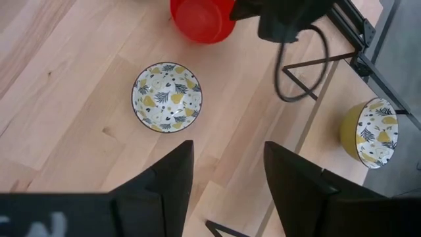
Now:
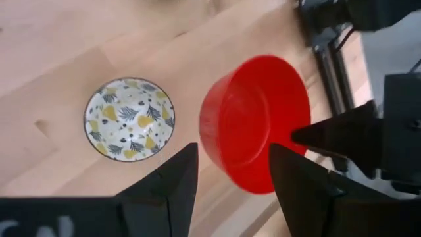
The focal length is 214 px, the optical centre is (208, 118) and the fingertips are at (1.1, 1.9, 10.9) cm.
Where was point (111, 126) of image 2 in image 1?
[154, 111]
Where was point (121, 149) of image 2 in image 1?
[169, 125]
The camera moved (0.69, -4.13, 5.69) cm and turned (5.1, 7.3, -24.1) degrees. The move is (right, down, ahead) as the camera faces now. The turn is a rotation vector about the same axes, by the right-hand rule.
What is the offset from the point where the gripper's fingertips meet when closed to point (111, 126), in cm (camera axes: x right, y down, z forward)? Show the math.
Match in image 1: (154, 111)
Lens distortion: small
Without the rotation = (154, 111) rotated by (-5.1, -7.3, 24.1) degrees = (129, 102)
Disparity in y = 102 - 126 = -24 px
Pixels from centre = 102 - 118 = -16 px
Depth = (focal length · move down - pixels from centre · move ahead) / disparity = (214 · (-4.13) - (-16) · 5.69) / (-24) = (-883.82 - (-91.04)) / (-24) = -792.78 / (-24) = 33.0 cm
Right of the camera = (x - centre x) · depth / focal length = (111 - 208) · 33.0 / 214 = -15.0 cm
Down from the camera = (y - centre y) · depth / focal length = (126 - 118) · 33.0 / 214 = 1.2 cm
Offset = (right, down, depth) - fingertips = (-15.0, 1.2, 33.0) - (1.1, 1.9, 10.9) = (-16.1, -0.7, 22.1) cm
Would the fingertips close on that exact spot? no
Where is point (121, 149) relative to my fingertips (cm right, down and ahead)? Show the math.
Match in image 1: (169, 125)
Lens distortion: small
Without the rotation = (169, 125) rotated by (-5.1, -7.3, 24.1) degrees = (137, 121)
Disparity in y = 121 - 149 = -28 px
Pixels from centre = 121 - 118 = 3 px
Depth = (focal length · move down - pixels from centre · move ahead) / disparity = (214 · (-4.13) - 3 · 5.69) / (-28) = (-883.82 - 17.07) / (-28) = -900.89 / (-28) = 32.2 cm
Right of the camera ≈ -13.3 cm
Down from the camera ≈ 4.7 cm
Offset = (right, down, depth) - fingertips = (-13.3, 4.7, 32.2) - (1.1, 1.9, 10.9) = (-14.4, 2.8, 21.3) cm
Would the fingertips close on that exact spot? no
